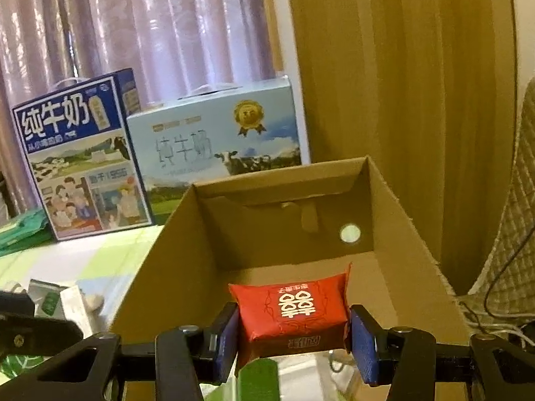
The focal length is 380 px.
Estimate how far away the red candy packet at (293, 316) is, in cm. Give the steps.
Real span ~ 3.8 cm
Edge pixels: (241, 325), (347, 308)
Span in pixels = sqrt((347 - 241)**2 + (325 - 308)**2) = 107 px
Depth = focal length * real span / span in pixels = 380 * 3.8 / 107 = 13.5 cm
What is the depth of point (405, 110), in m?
0.73
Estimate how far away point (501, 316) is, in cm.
70.6
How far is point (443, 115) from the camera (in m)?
0.74
